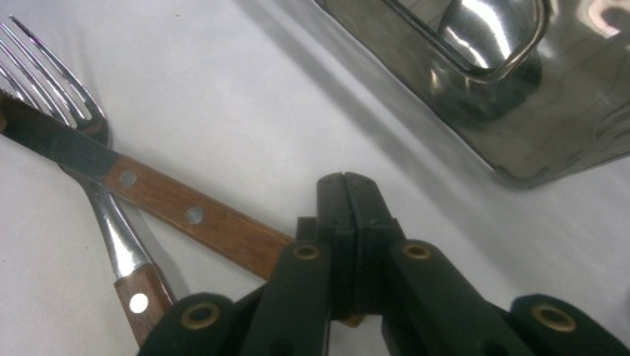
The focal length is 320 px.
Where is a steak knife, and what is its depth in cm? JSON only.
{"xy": [184, 215], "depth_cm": 10.4}
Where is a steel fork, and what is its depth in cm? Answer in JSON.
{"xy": [121, 242], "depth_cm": 11.4}
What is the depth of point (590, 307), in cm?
10.0
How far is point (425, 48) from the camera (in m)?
0.096
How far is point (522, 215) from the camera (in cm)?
10.8
